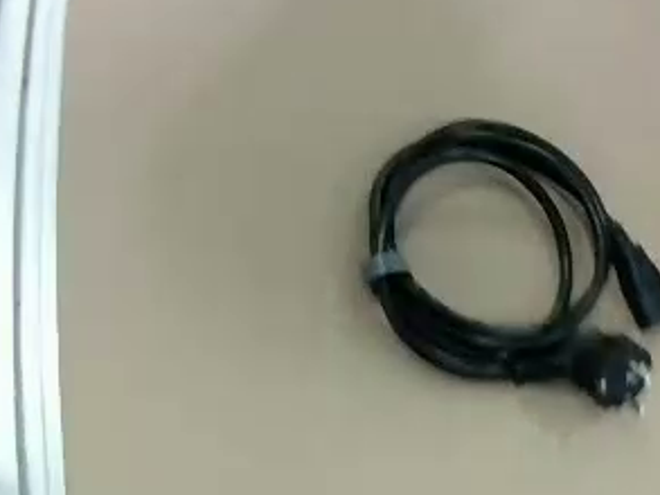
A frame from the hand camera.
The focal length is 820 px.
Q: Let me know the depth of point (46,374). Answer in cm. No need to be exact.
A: Somewhere near 49 cm.
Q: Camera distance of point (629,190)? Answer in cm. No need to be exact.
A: Estimated at 45 cm.
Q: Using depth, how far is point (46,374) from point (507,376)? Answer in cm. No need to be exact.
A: Looks like 29 cm.
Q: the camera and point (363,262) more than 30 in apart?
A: no
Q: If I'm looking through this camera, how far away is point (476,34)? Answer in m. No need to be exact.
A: Depth: 0.46 m.
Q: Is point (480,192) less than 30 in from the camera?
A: yes
